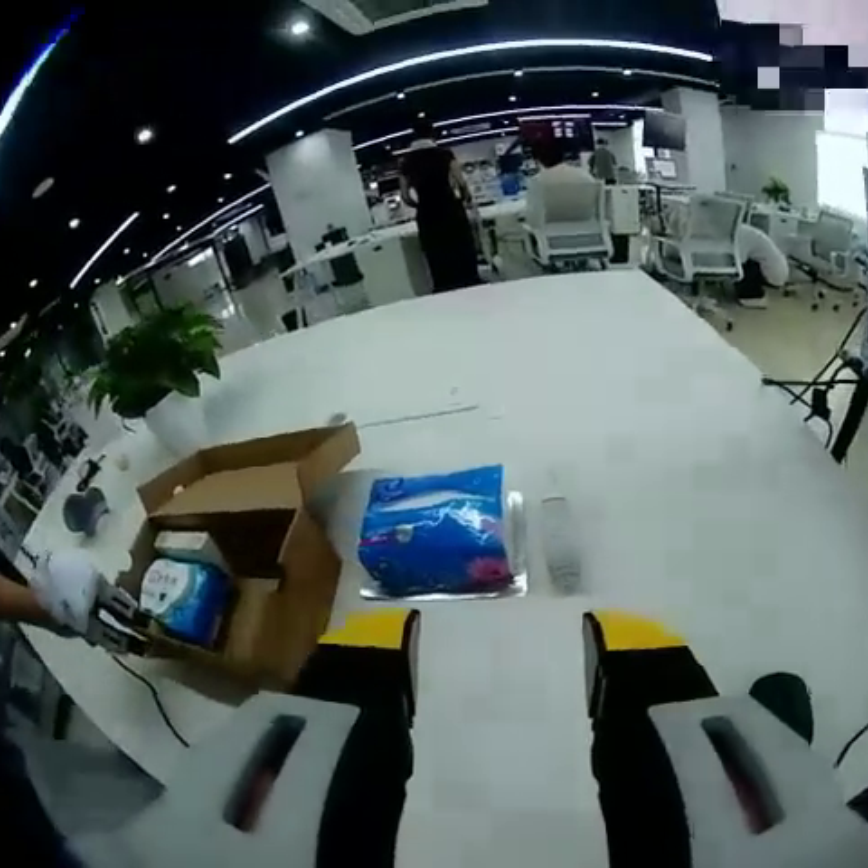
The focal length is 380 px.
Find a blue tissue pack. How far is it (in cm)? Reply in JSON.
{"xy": [438, 543], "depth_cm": 30.3}
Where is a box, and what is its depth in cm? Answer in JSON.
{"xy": [241, 492], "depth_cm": 37.4}
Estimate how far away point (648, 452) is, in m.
0.416
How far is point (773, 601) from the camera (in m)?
0.246
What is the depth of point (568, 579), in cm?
31.7
